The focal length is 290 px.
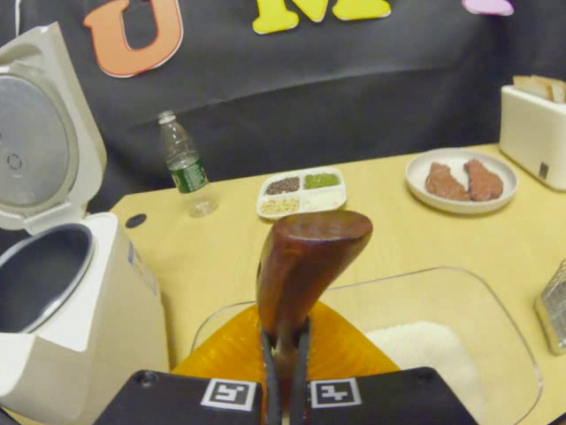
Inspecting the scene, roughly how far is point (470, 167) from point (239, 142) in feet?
1.790

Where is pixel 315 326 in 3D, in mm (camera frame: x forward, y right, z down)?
(116, 14, 57)

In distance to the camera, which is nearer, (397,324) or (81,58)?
(397,324)

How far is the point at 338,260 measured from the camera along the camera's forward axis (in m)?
0.080

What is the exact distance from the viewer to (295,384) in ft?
0.240

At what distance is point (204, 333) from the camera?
29.6 centimetres

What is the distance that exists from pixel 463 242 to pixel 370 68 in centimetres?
50.5

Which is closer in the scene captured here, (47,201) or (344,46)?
(47,201)

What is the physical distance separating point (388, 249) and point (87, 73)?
0.853 m

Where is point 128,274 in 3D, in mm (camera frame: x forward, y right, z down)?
(237, -146, 69)

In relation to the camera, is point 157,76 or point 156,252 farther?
point 157,76

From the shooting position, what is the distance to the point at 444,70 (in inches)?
21.48

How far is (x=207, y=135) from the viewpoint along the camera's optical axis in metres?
0.694

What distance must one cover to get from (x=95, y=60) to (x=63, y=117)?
1.840 ft

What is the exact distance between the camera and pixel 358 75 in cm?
59.0

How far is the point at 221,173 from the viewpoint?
29.63 inches

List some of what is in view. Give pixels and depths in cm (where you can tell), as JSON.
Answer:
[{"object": "wooden spoon", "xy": [303, 270], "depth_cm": 8.2}, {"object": "rice tray", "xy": [507, 344]}]

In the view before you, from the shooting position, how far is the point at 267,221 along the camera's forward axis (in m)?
0.476
